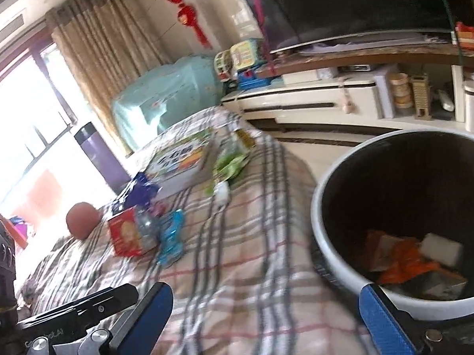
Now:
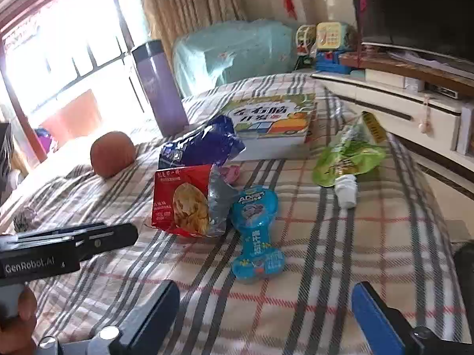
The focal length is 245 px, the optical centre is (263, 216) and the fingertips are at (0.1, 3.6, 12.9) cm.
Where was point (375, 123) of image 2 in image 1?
[246, 135]
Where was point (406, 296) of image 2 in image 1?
[258, 245]
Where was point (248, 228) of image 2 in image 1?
[166, 237]
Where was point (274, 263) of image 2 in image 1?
[177, 250]
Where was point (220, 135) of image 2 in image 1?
[140, 185]
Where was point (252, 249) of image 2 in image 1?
[167, 247]
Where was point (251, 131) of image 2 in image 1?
[168, 173]
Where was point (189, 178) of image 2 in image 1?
[127, 217]
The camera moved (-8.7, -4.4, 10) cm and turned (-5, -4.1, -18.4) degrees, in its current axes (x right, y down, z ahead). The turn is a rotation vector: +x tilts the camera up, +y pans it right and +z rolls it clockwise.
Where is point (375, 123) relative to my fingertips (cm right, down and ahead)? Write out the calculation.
Match in image 1: (246, 135)
Lens distortion: too large to triangulate
Depth by eye ≈ 25.0 cm
Right of the camera ≈ 13.0 cm
Down from the camera ≈ -10.9 cm
From the fingertips = (right, down, depth) − fingertips = (13.0, -10.9, 25.0) − (0.1, 3.6, 12.9) = (12.9, -14.5, 12.1) cm
Between the fingers? no
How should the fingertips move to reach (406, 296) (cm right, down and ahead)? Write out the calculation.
Match in image 1: (258, 245)
Lens distortion: too large to triangulate
Depth by eye ≈ 13.1 cm
Right of the camera ≈ 9.1 cm
Down from the camera ≈ 5.2 cm
From the fingertips = (right, down, depth) − fingertips = (9.1, 5.2, 13.1) − (0.1, 3.6, 12.9) = (9.0, 1.6, 0.2) cm
Between the fingers? no
